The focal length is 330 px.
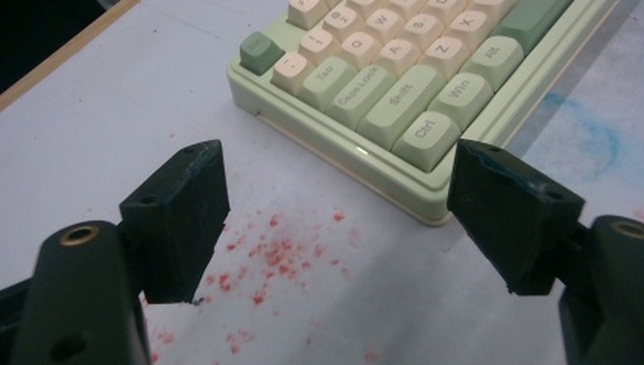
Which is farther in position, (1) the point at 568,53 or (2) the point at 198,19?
(2) the point at 198,19

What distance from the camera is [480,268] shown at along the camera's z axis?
0.12 meters

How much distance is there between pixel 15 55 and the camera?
4.103 feet

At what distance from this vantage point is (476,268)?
4.90 inches

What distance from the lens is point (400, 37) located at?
15.7 cm

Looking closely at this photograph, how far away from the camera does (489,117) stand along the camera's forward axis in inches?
5.10

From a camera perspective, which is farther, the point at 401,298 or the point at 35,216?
the point at 35,216

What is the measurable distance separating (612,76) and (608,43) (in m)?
0.02

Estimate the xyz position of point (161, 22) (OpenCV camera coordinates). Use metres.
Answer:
(-0.149, -0.150, 0.304)

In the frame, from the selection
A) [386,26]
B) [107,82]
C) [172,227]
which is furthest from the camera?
[107,82]

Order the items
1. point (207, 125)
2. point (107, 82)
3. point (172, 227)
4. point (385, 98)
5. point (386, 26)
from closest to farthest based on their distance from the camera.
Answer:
point (172, 227) < point (385, 98) < point (386, 26) < point (207, 125) < point (107, 82)

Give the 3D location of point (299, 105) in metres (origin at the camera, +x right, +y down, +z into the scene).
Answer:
(-0.011, -0.037, 0.157)

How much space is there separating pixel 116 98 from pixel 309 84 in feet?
0.63

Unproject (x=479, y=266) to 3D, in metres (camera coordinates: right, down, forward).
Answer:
(0.059, 0.032, 0.125)

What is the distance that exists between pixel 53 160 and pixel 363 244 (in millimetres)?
242

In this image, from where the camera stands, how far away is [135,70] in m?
0.27

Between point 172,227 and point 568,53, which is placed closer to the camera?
point 172,227

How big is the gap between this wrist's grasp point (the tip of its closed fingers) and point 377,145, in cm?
3.7

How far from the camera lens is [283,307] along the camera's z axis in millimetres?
138

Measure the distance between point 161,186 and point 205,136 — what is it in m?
0.14

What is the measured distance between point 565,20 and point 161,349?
0.748 ft

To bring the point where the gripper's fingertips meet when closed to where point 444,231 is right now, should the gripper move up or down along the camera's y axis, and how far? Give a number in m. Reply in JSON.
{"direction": "down", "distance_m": 0.025}

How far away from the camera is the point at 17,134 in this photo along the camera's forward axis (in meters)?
0.28

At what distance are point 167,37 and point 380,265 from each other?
0.27 meters

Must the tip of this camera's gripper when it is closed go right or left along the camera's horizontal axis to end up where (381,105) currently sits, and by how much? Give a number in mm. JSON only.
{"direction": "right", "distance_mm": 20}

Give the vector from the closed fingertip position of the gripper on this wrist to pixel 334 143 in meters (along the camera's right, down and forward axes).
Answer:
(0.001, -0.013, 0.039)

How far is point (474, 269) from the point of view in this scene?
0.12 metres
